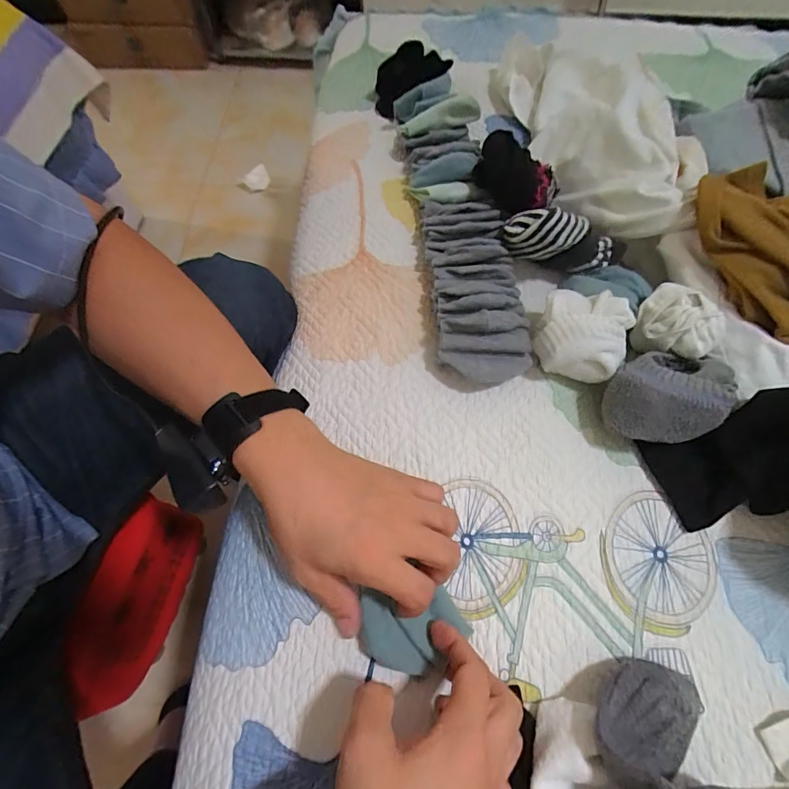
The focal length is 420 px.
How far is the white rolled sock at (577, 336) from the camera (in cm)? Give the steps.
Edge pixels: (536, 324), (634, 324)
Real size ≈ 9.3 cm
Apparent size = 634 - 536 = 98 px
Distance from the camera = focal length × real size / apparent size = 420 × 9.3 / 98 = 39.9 cm
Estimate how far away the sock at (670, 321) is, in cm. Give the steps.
Edge pixels: (631, 330), (725, 330)
Real size ≈ 8.9 cm
Apparent size = 725 - 631 = 94 px
Distance from the camera = focal length × real size / apparent size = 420 × 8.9 / 94 = 39.8 cm
